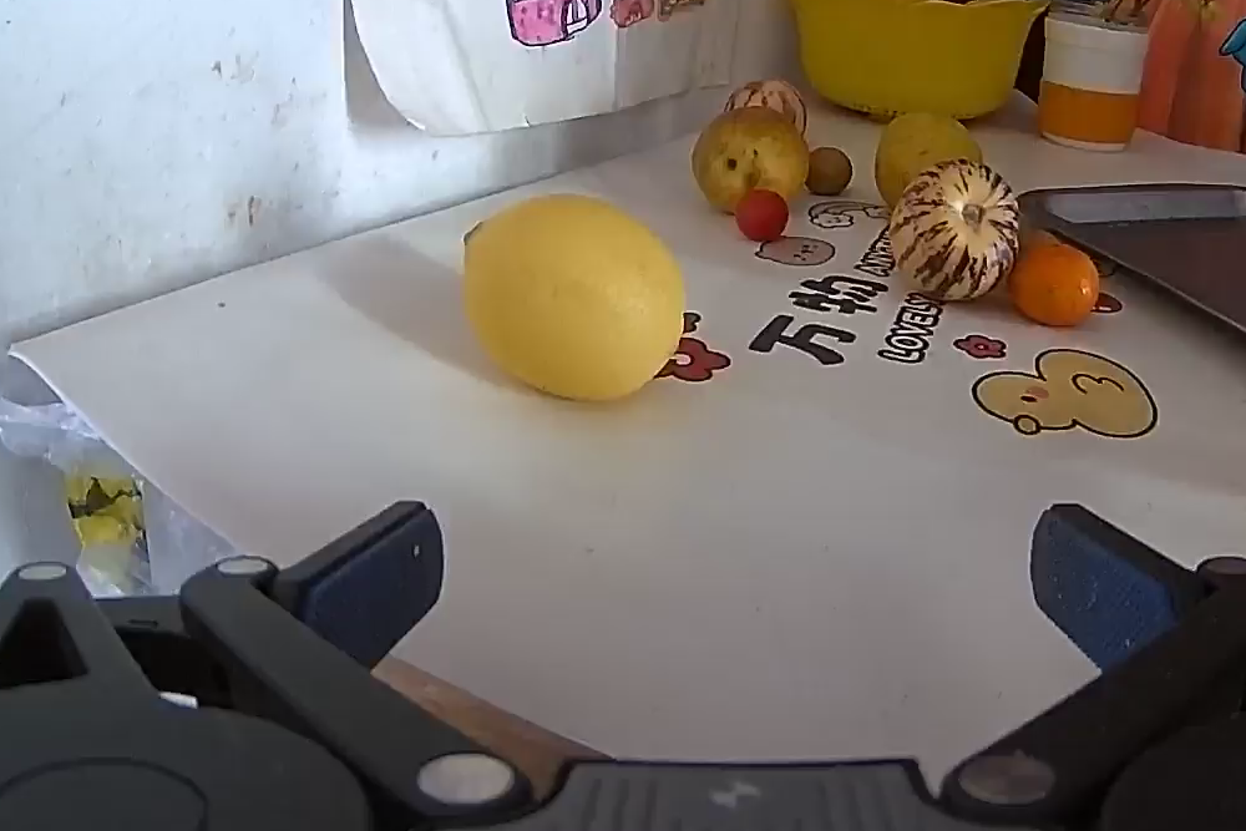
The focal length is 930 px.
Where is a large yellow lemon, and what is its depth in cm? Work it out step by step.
Position in the image: (573, 292)
Opposite edges: (464, 297), (683, 297)
Size in the image = 683 - 464 = 219 px
True size ≈ 5.9 cm
Distance = focal length × true size / size in the image = 930 × 5.9 / 219 = 25.1 cm
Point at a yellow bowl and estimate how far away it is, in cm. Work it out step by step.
Position in the image: (877, 50)
Opposite edges: (799, 40), (1019, 57)
Size in the image = √((1019 - 799)² + (57 - 40)²) = 221 px
True size ≈ 16.3 cm
Distance = focal length × true size / size in the image = 930 × 16.3 / 221 = 68.6 cm
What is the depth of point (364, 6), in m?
0.311
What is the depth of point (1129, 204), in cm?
47.0
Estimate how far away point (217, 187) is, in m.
0.271
